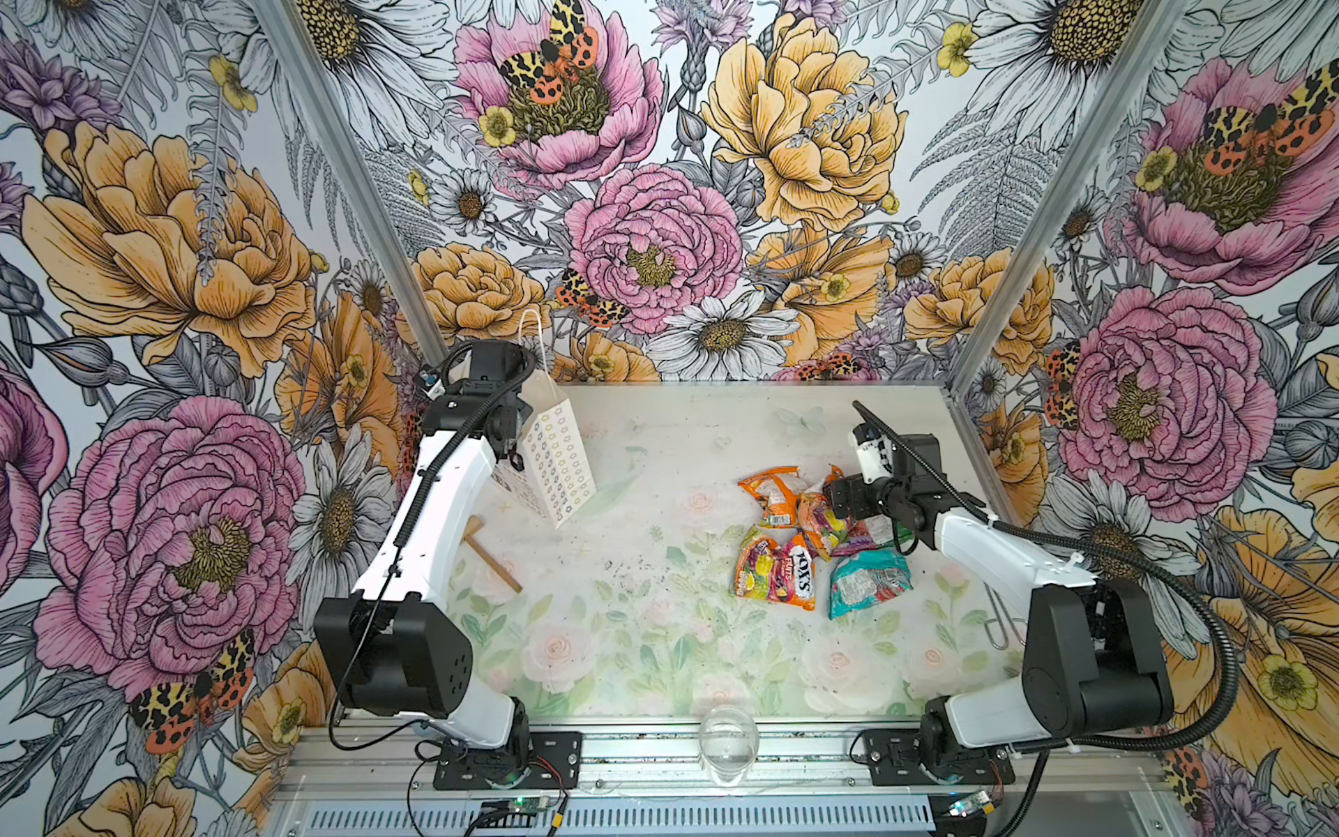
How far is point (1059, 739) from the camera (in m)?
0.45
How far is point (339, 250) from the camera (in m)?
0.87
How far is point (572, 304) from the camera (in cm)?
110.7
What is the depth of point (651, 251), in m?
1.01
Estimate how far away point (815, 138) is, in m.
0.87
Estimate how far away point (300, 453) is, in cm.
78.2
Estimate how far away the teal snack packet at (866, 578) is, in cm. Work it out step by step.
Actual size ≈ 9.2 cm
Opposite edges: (858, 551), (874, 605)
Size in pixels = sqrt((874 - 858)^2 + (605 - 551)^2) = 56 px
Focal length ≈ 530 px
Distance from the camera = focal length * actual size / size in pixels = 530 * 9.2 / 56 = 87.1 cm
